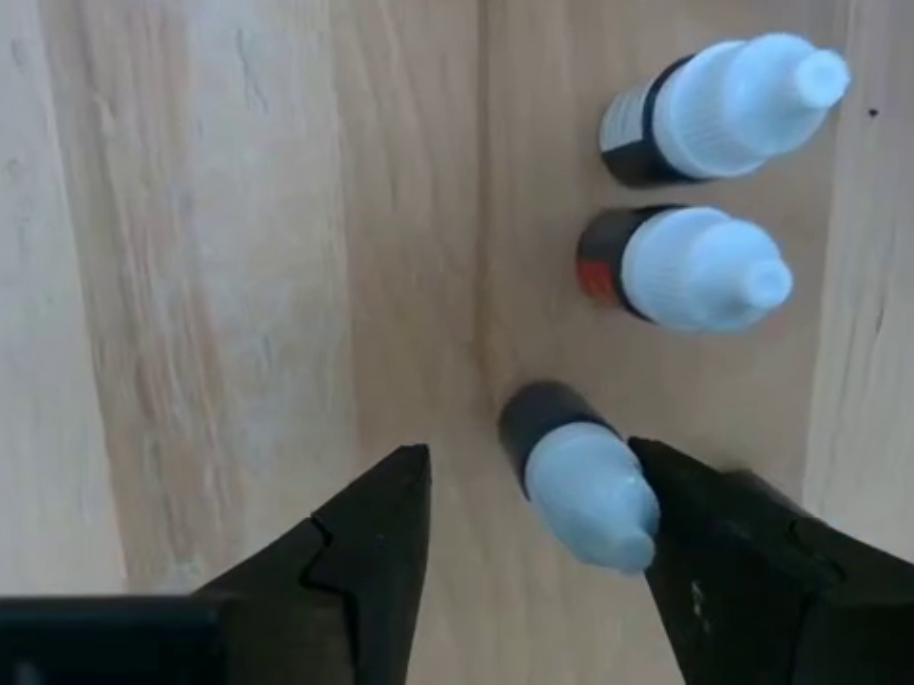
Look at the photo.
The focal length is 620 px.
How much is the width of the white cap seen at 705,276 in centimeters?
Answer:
around 1.6 centimeters
